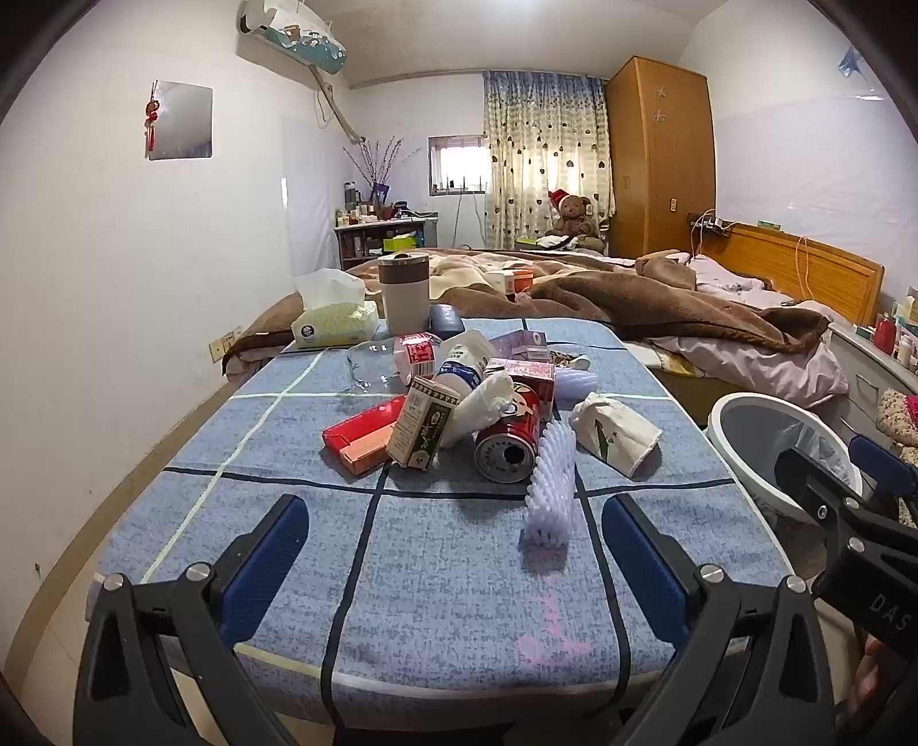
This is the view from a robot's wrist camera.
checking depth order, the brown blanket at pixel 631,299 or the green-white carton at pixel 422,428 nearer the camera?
the green-white carton
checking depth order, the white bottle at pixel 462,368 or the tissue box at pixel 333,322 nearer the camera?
the white bottle
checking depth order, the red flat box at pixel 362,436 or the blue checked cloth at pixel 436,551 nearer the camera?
the blue checked cloth
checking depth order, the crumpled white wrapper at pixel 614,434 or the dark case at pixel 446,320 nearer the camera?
the crumpled white wrapper
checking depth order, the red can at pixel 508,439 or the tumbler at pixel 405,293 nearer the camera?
the red can
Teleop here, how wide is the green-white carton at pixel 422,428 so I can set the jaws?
3.9 centimeters
